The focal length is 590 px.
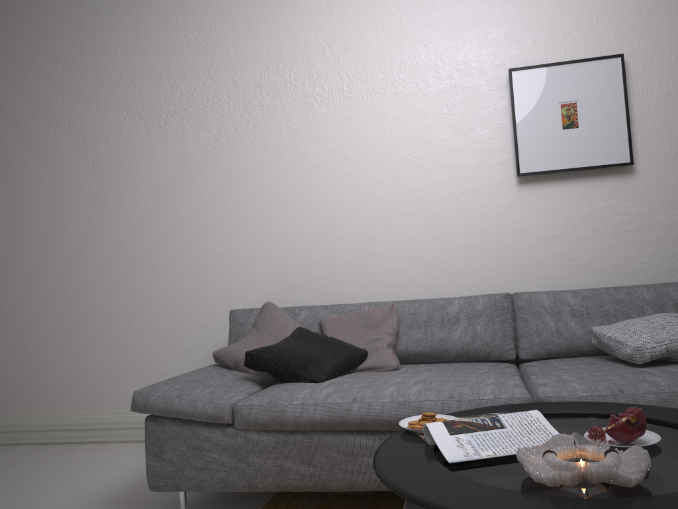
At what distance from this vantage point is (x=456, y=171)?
127 inches

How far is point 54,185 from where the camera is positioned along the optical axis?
12.1 feet

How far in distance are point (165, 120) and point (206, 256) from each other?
2.86 feet

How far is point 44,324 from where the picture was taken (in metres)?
3.67

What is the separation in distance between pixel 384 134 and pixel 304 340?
1.30m

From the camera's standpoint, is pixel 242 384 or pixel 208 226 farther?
pixel 208 226

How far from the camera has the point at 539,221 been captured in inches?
123

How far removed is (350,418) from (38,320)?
2.54 metres

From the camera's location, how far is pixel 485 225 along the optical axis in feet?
10.4

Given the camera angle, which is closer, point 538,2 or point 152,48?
point 538,2

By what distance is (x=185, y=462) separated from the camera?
7.32 ft

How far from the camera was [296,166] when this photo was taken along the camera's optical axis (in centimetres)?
339

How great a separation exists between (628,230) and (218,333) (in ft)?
7.66

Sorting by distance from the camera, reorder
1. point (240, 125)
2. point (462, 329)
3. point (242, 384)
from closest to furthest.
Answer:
point (242, 384), point (462, 329), point (240, 125)

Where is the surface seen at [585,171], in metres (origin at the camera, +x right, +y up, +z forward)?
(1.17, 0.44, 3.09)

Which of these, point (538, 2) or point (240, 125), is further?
point (240, 125)

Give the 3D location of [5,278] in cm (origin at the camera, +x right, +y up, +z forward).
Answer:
(-227, -15, 373)

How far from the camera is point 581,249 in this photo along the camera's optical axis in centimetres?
308

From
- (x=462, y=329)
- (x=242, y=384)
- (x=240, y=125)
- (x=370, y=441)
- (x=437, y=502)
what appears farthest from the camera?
(x=240, y=125)

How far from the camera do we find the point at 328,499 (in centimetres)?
234

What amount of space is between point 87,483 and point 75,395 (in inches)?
37.5

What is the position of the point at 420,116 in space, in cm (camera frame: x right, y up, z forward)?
(32, 77, 326)

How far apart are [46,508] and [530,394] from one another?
6.84ft
